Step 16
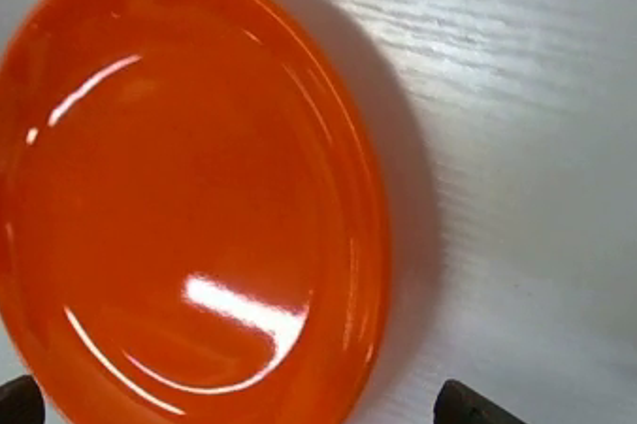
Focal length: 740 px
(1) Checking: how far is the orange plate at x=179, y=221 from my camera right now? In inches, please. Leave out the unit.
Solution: 8.5
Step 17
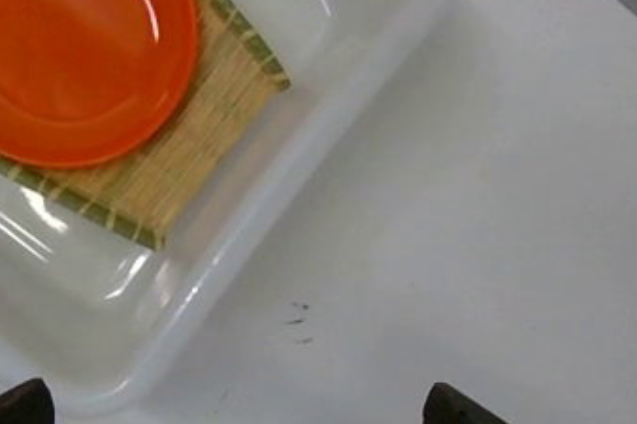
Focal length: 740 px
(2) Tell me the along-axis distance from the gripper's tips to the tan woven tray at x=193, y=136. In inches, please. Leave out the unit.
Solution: 10.4
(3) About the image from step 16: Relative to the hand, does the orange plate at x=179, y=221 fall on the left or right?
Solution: left
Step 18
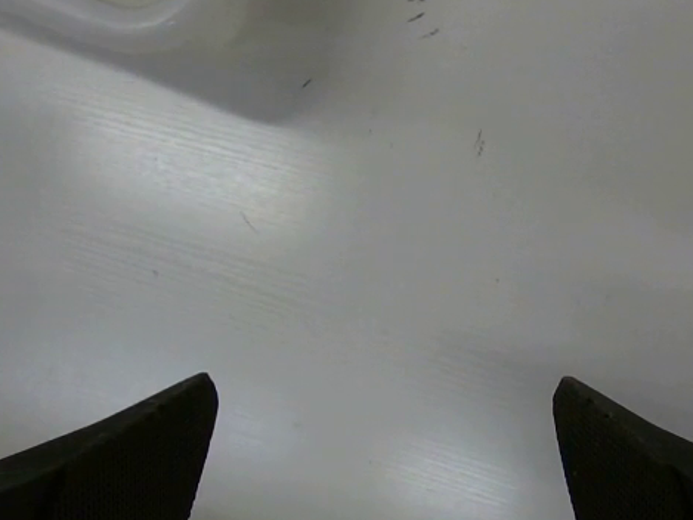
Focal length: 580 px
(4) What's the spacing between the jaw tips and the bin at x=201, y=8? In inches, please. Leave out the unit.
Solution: 7.9
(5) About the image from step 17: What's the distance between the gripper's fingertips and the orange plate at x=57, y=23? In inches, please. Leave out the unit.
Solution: 13.0
